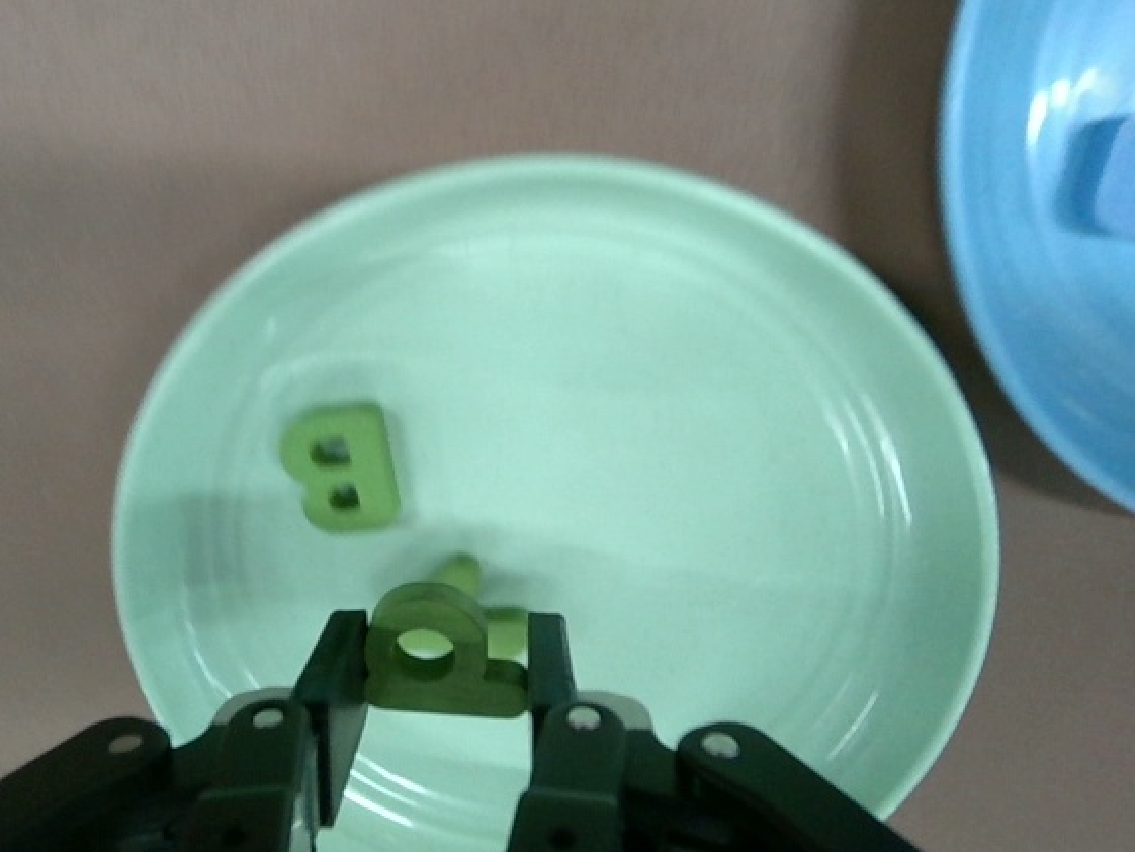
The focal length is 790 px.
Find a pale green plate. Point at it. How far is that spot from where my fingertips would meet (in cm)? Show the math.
Where the fingertips would meet: at (444, 685), depth: about 16.4 cm
Pale green plate: at (696, 442), depth: about 18.8 cm
Forward = object depth - fingertip depth = 18.8 - 16.4 = 2.4 cm
Right of the fingertips: about 5.9 cm
Down from the fingertips: about -4.9 cm
Distance = sqrt(forward^2 + right^2 + down^2) = sqrt(2.4^2 + 5.9^2 + (-4.9)^2) = 8.0 cm
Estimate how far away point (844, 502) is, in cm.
18.8
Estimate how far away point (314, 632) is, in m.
0.21
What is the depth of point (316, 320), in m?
0.18
